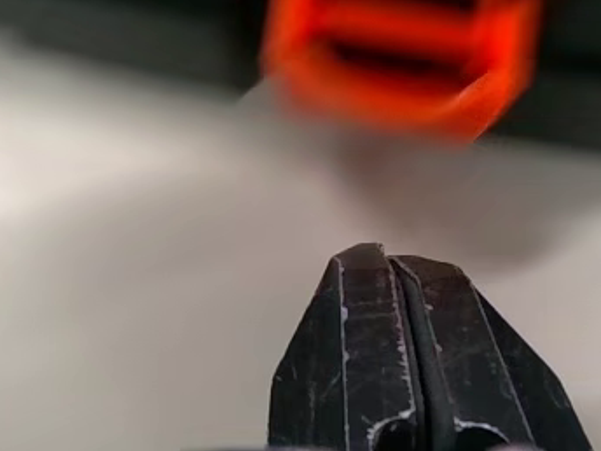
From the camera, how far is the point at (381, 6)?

7.9 cm

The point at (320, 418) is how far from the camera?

6.3 cm

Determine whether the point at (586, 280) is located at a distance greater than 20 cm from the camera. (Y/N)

N

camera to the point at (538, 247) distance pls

10.9 cm

